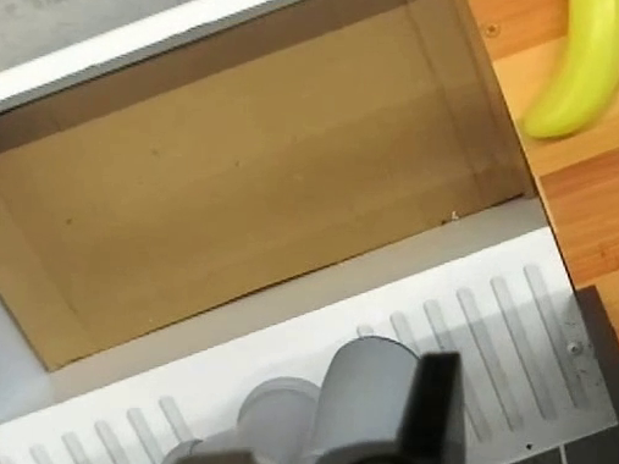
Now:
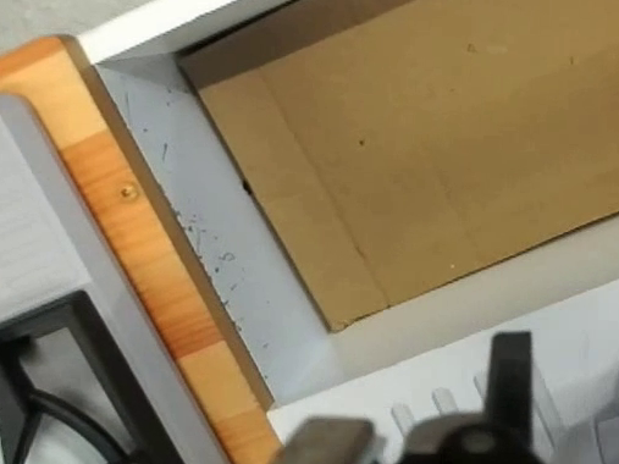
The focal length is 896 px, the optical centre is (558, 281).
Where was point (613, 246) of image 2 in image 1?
[257, 310]
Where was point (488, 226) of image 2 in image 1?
[177, 288]
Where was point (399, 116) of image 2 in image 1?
[98, 202]
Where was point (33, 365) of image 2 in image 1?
out of view
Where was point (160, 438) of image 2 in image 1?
out of view
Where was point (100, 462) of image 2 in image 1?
out of view
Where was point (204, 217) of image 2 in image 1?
out of view
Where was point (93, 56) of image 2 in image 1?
out of view
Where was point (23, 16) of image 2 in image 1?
out of view
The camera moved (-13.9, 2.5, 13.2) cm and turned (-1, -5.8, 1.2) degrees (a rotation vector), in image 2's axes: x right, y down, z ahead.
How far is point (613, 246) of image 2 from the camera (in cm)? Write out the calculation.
In image 1: (257, 310)
Lens distortion: small
Corrected for the turn = (257, 310) rotated by (1, 5.8, -1.2) degrees = (356, 299)
Shift in x = 356 - 613 = -257 px
Pixels from centre = 356 - 558 = -202 px
Depth = (focal length * move right - pixels from centre * move ahead) / shift = (896 * (-13.9) - (-202) * 13.2) / (-257) = (-12454.4 - (-2666.4)) / (-257) = -9788 / (-257) = 38.1 cm
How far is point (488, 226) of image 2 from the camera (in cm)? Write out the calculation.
In image 1: (177, 288)
Lens distortion: small
Corrected for the turn = (177, 288) rotated by (1, 5.8, -1.2) degrees = (280, 279)
Shift in x = 280 - 488 = -208 px
Pixels from centre = 280 - 558 = -278 px
Depth = (focal length * move right - pixels from centre * move ahead) / shift = (896 * (-13.9) - (-278) * 13.2) / (-208) = (-12454.4 - (-3669.6)) / (-208) = -8784.8 / (-208) = 42.2 cm
